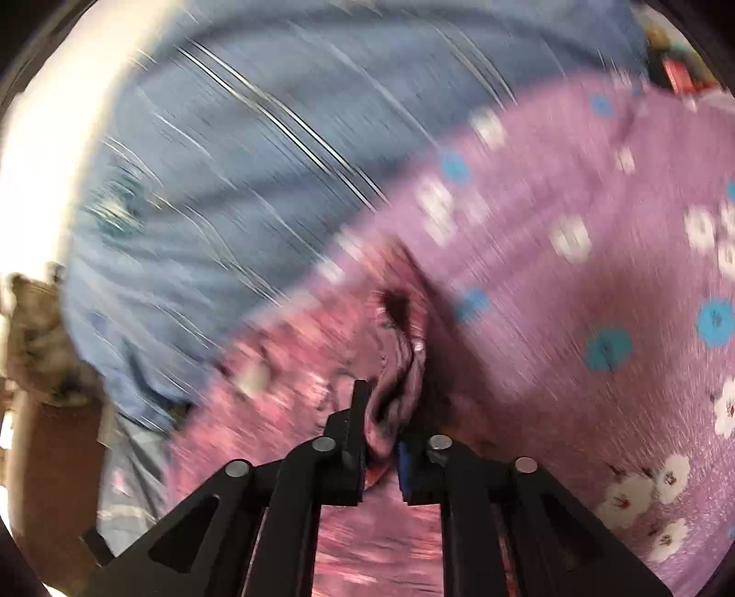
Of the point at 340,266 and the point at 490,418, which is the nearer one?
the point at 490,418

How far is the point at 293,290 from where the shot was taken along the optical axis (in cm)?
28.2

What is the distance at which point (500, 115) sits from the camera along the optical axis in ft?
0.52

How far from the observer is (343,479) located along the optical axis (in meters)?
0.07

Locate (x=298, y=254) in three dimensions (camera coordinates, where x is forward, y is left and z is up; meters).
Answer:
(0.265, 0.074, 0.059)

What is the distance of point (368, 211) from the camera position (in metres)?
0.24

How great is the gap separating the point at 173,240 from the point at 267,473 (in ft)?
1.00

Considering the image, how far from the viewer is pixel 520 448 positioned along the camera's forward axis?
99mm

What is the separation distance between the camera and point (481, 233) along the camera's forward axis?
0.499ft

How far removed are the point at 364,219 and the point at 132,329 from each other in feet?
1.39

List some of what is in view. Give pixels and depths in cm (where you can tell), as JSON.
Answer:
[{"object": "purple flowered cloth", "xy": [574, 276], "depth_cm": 11.5}, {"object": "pink floral garment", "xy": [395, 390]}]

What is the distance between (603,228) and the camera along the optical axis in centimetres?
11.1

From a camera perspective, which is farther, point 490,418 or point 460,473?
point 490,418

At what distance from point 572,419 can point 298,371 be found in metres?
0.20

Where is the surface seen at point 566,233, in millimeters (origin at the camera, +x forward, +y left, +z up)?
(127, -108, 46)

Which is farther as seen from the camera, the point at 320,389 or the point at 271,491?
the point at 320,389

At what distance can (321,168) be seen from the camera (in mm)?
216

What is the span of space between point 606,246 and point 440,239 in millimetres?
102
